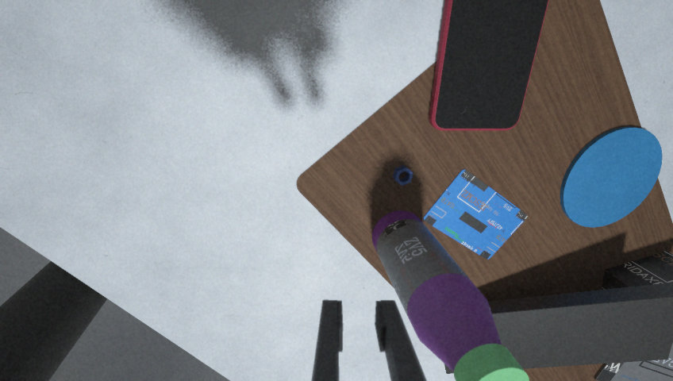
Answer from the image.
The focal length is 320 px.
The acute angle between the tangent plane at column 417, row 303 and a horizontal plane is 90°.
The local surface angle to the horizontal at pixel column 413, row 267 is 90°.
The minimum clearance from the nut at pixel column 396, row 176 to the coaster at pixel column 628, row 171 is 6 inches.
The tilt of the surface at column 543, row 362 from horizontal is 14°.
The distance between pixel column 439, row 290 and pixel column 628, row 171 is 9 inches.
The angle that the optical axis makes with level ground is 66°.
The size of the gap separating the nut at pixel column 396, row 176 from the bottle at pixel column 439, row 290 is 1 inch.
